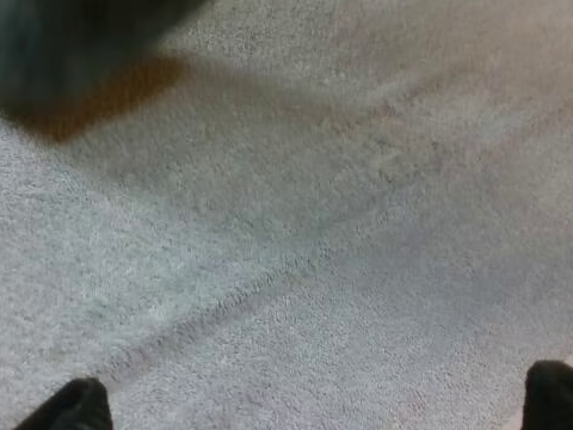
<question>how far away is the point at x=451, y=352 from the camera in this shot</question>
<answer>38.6 centimeters.</answer>
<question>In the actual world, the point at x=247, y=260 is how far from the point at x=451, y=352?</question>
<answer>12.0 centimeters.</answer>
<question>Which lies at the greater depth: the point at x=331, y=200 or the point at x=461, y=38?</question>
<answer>The point at x=461, y=38.</answer>
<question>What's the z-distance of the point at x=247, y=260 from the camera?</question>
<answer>39.2 centimeters.</answer>
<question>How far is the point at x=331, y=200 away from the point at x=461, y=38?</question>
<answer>21.1 centimeters.</answer>
